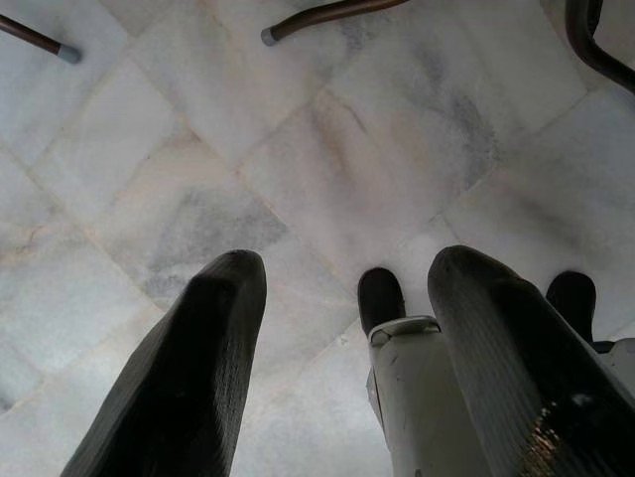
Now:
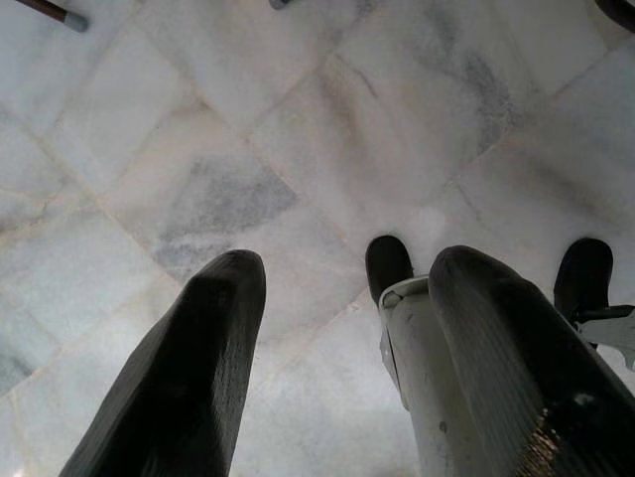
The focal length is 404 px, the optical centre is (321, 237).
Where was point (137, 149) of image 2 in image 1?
[127, 179]
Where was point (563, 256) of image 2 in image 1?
[547, 289]
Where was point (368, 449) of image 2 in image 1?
out of view
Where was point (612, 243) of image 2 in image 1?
[595, 278]
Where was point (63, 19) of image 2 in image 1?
[56, 51]
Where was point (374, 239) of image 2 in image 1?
[366, 272]
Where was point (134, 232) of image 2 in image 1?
[122, 262]
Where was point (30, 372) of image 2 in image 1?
[9, 405]
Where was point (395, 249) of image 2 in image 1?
[387, 281]
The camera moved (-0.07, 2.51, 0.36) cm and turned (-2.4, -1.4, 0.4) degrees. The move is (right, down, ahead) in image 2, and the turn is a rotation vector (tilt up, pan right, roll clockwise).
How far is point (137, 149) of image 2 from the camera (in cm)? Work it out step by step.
Match in image 1: (127, 179)
Lens distortion: small
Corrected for the turn = (127, 179) rotated by (2.4, 1.4, -0.4) degrees = (137, 164)
Shift in y = 164 - 149 = 15 px
Pixels from centre = 164 - 237 = -73 px
Depth = (focal length · move down - pixels from centre · move ahead) / shift = (404 · 2.51 - (-73) · 0.36) / 15 = (1014.04 - (-26.28)) / 15 = 1040.32 / 15 = 69.4 cm
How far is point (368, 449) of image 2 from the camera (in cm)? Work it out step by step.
Match in image 1: out of view, so can't triangulate
Depth by eye ≈ 67.8 cm
